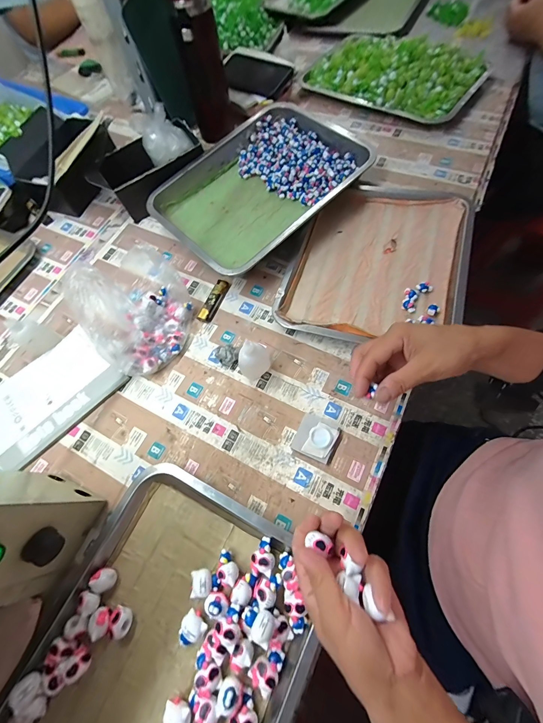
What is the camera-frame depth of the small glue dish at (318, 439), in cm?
39.0
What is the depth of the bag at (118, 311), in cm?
45.1
